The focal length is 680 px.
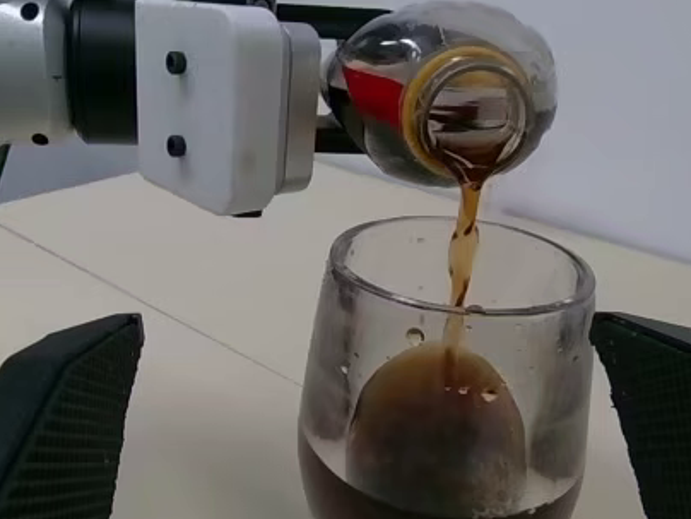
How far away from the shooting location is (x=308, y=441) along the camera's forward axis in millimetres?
170

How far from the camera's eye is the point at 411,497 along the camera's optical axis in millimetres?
150

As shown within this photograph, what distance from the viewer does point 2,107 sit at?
0.187 meters

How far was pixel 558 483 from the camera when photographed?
15.7cm

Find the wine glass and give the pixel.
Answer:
(445, 427)

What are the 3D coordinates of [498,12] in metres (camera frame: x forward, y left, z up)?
(0.163, -0.036, 0.059)

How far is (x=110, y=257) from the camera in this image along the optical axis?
0.545 m

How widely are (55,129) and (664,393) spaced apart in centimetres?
17.8

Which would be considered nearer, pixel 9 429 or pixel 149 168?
pixel 9 429

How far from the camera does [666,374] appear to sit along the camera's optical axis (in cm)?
8.6

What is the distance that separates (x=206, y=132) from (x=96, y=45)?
6.4cm

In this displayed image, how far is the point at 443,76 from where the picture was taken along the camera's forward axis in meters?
0.154

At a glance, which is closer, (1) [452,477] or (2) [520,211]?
(1) [452,477]

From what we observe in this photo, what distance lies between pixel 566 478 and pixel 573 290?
4.4cm

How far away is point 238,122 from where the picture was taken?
0.487ft

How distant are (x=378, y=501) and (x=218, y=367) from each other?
26.9 centimetres

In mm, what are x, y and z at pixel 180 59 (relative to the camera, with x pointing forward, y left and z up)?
(152, 38, 46)

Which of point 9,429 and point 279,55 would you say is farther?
point 279,55
